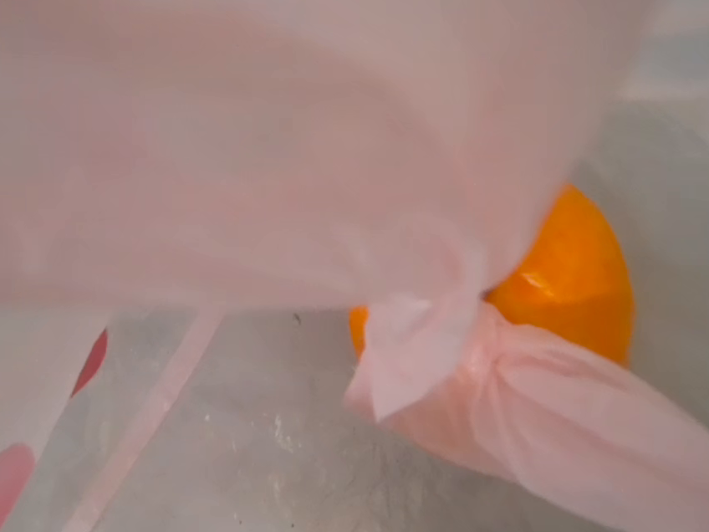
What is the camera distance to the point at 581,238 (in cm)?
15.4

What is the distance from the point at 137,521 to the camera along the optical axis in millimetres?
201

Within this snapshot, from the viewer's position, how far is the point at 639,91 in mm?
190

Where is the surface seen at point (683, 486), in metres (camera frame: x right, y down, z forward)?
(0.083, 0.052, 0.150)

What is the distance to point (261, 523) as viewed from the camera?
187 millimetres

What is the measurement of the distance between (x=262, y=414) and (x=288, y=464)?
0.73 inches

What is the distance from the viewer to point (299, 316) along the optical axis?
20.4 centimetres

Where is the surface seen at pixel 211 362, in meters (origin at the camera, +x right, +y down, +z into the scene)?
(-0.055, 0.034, 0.210)

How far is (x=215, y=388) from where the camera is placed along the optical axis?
206 mm

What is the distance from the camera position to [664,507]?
15.1 cm

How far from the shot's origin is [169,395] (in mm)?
212

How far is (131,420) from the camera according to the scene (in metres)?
0.21

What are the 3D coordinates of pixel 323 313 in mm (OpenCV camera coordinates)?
(-12, 16, 202)
